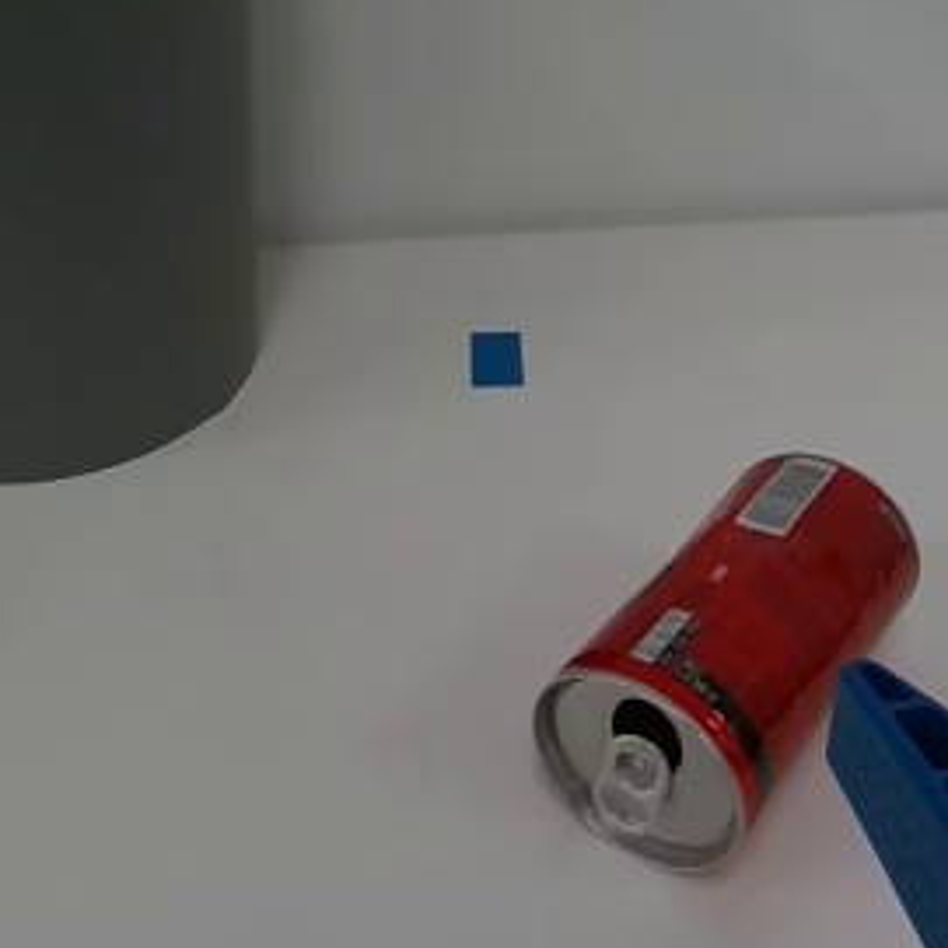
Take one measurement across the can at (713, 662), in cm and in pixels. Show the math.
Actual size ≈ 11.1 cm
Endpoints: (599, 830), (849, 466)
Size in the image = √((849 - 599)² + (830 - 466)²) = 442 px
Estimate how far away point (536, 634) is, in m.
0.384
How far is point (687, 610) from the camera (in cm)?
31.0
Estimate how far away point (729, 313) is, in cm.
52.5
